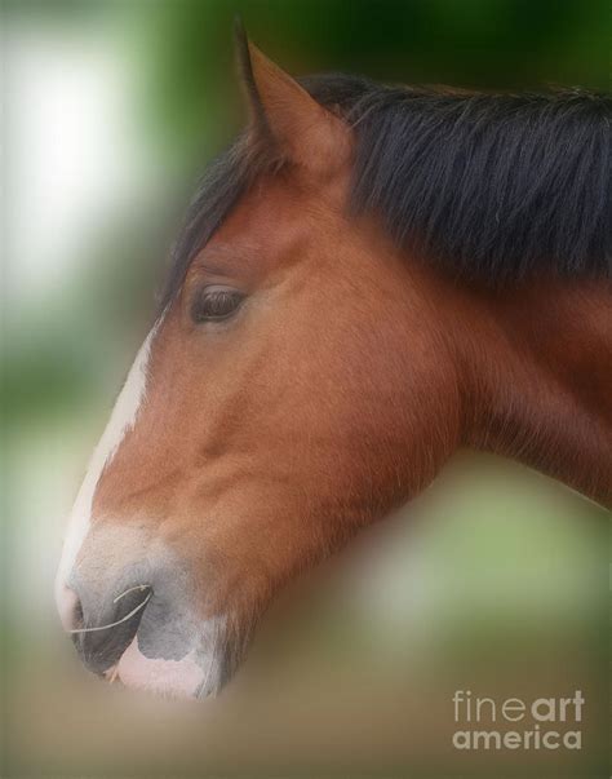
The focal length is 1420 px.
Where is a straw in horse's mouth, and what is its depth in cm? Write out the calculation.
Pixel: (124, 618)
Endpoints: (69, 632), (151, 589)
Apparent size = √((151 − 69)² + (632 − 589)²) = 93 px
True size ≈ 9.5 cm
Distance from the camera = focal length × true size ÷ apparent size = 1420 × 9.5 ÷ 93 = 145.1 cm
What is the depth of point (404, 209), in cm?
145.8
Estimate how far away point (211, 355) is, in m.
1.472
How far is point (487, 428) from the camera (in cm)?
152.6
